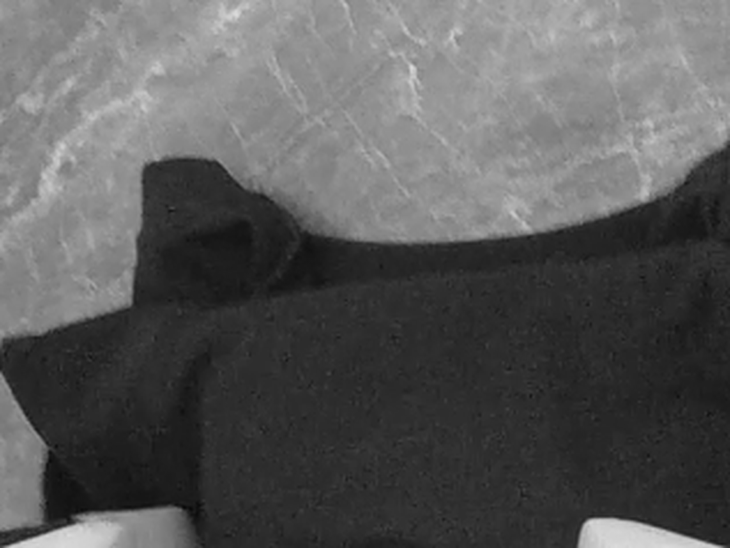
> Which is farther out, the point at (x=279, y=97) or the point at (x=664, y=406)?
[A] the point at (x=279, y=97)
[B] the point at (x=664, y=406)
A
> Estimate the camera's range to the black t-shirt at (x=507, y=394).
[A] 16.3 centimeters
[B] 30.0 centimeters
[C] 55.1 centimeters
A
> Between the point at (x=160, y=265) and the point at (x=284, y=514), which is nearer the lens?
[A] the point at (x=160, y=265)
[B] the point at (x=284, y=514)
B
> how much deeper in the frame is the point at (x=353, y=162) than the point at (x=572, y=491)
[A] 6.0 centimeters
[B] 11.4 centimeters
A
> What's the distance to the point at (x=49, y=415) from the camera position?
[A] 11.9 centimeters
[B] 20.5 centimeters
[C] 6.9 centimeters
B
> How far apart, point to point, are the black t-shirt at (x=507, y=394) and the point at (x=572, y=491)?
2.0 centimeters
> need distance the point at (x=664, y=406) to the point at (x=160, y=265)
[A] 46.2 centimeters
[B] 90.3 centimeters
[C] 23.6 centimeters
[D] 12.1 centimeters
D
